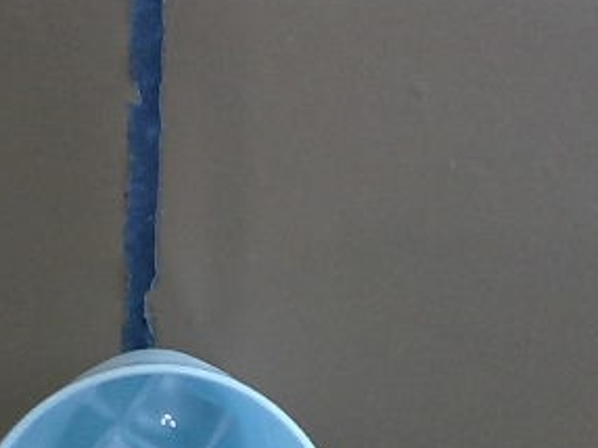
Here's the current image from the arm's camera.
How far is the surface at (24, 285) located from the surface at (306, 74)? Answer in centimeters. Answer: 10.1 cm
At what distance from the camera does the surface at (291, 331) appear? Answer in centimeters. Answer: 28.1 cm
Camera-to-surface at (281, 132) range? Answer in centimeters. Answer: 27.9 cm
I want to know how far the surface at (509, 331) is from the camera. Answer in centimeters. Answer: 29.1 cm
